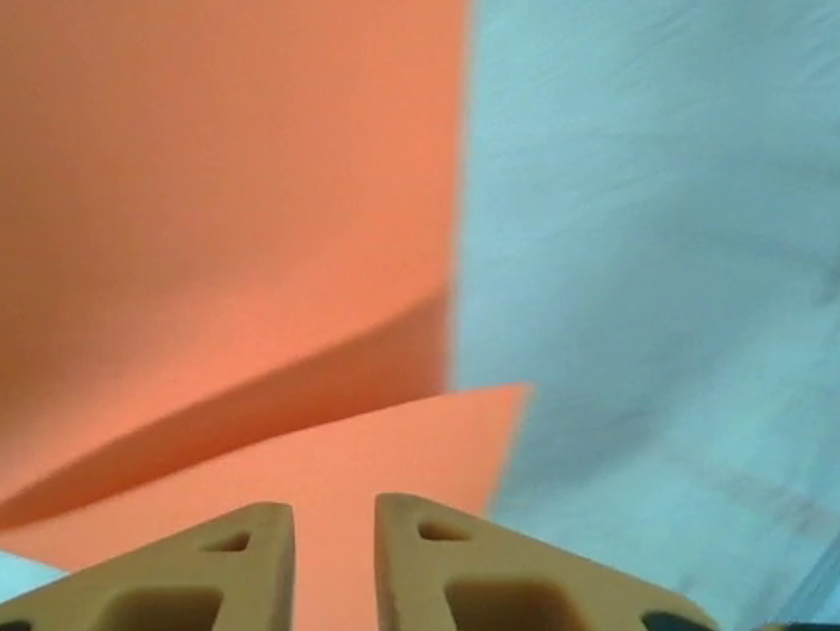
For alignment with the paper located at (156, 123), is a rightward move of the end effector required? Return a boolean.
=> False
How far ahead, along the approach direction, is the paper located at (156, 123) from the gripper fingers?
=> 33 millimeters.
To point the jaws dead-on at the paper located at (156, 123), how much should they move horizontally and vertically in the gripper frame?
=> Left: 24 millimeters / up: 42 millimeters.
